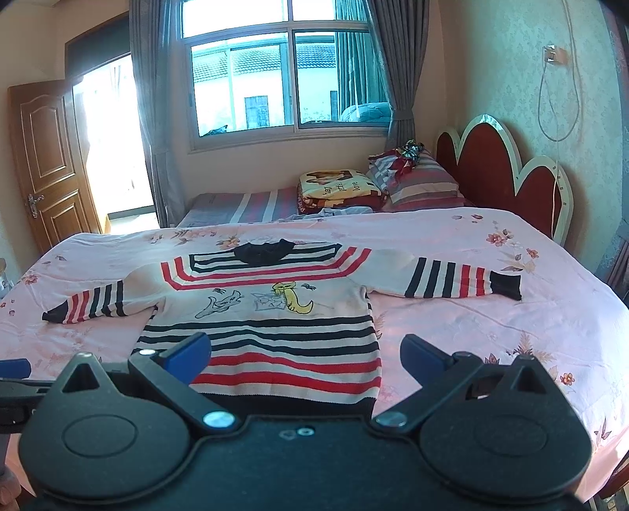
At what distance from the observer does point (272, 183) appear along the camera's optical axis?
7.411ft

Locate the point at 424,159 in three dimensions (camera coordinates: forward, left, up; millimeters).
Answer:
(1743, -777, 715)

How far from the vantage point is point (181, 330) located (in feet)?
1.681

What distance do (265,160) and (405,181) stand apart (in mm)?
1126

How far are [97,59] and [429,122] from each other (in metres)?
2.948

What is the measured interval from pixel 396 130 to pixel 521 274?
5.945 ft

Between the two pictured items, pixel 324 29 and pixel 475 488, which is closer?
pixel 475 488

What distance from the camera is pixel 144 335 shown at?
49.8 centimetres

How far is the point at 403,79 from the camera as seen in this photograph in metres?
1.819

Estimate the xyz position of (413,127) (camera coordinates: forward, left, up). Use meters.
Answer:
(2.019, -0.837, 1.098)

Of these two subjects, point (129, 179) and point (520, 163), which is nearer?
point (520, 163)

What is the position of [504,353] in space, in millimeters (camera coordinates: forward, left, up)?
(402, -336, -148)

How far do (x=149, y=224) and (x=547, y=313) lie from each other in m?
3.474

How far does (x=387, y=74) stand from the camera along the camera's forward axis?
5.923ft

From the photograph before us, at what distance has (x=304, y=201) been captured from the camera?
5.607ft

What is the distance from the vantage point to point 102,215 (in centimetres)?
247.8

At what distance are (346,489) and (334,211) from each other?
147.5cm

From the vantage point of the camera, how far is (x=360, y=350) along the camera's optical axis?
449 millimetres

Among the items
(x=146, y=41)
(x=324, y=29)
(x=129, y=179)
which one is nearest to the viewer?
(x=146, y=41)

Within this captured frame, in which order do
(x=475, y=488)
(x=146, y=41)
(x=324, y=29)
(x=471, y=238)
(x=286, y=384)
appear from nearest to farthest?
(x=475, y=488) < (x=286, y=384) < (x=471, y=238) < (x=146, y=41) < (x=324, y=29)

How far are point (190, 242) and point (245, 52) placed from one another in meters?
1.940

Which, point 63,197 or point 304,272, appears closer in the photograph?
point 304,272

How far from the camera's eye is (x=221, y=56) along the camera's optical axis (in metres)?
1.849
